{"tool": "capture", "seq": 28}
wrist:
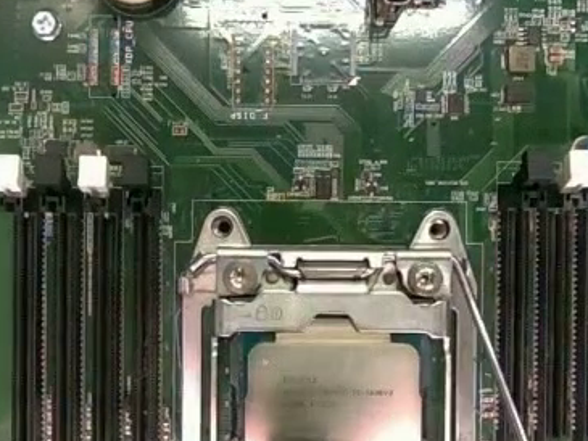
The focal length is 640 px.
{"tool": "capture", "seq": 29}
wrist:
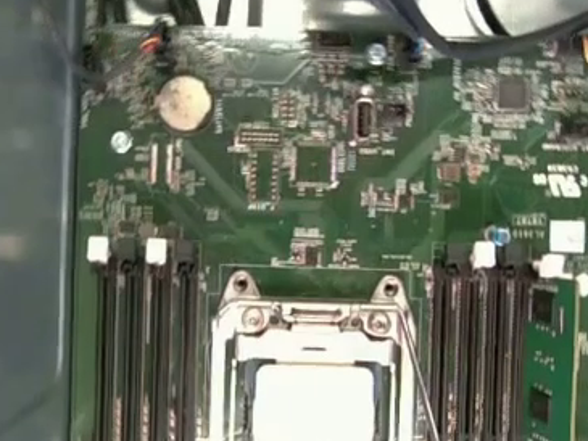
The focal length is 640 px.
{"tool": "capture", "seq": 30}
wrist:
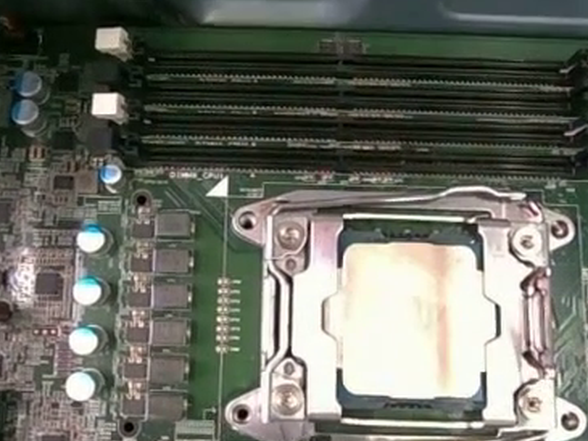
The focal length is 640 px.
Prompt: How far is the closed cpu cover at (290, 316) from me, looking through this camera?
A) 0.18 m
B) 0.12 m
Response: A

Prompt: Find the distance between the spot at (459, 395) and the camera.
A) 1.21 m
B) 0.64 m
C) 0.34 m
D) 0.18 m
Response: D

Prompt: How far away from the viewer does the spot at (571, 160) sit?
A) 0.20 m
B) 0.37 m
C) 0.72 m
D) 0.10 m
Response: A

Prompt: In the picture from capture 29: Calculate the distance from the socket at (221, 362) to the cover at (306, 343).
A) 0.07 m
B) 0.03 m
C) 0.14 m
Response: B

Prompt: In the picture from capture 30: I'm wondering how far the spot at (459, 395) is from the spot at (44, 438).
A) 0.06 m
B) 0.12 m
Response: B

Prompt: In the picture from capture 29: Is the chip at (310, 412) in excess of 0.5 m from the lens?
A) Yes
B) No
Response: B

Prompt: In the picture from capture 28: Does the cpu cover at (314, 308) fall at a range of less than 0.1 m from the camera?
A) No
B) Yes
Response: A

